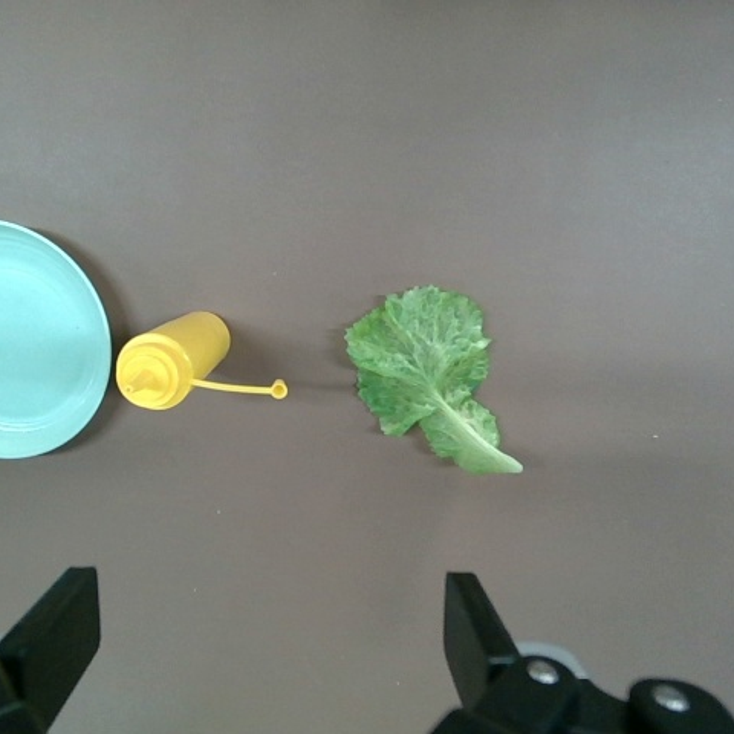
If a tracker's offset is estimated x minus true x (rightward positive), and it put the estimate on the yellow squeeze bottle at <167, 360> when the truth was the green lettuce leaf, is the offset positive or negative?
negative
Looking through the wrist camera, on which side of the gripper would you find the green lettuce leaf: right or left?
right
